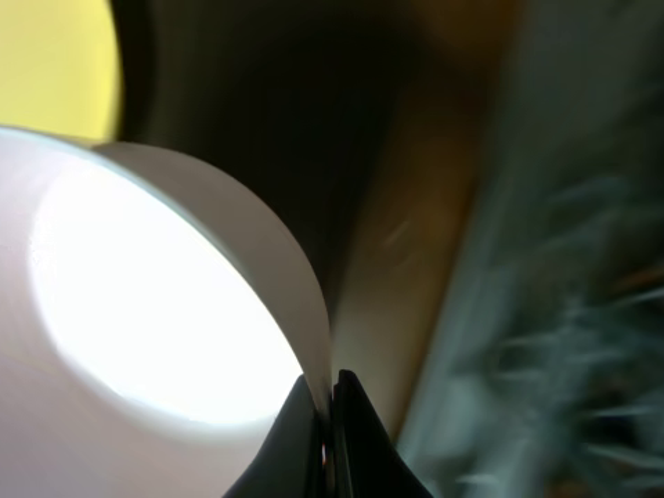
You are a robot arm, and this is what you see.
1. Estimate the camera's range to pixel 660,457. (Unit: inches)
About 7.7 inches.
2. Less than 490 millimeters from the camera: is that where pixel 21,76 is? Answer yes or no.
yes
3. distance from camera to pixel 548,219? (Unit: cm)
Somewhere near 19.1 centimeters.
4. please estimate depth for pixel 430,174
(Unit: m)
0.195 meters.
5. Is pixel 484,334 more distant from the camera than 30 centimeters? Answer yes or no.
no
